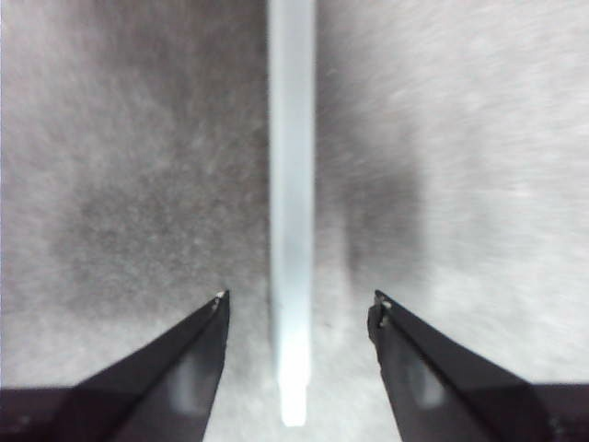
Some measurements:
| the handle at (292,231) lateral position vs fingertips | 0.3 centimeters to the left. |
| the handle at (292,231) along-axis offset from the gripper tips | 0.8 centimeters. |
| the handle at (292,231) vert. offset from the gripper axis, wrist cam | 2.2 centimeters up. |
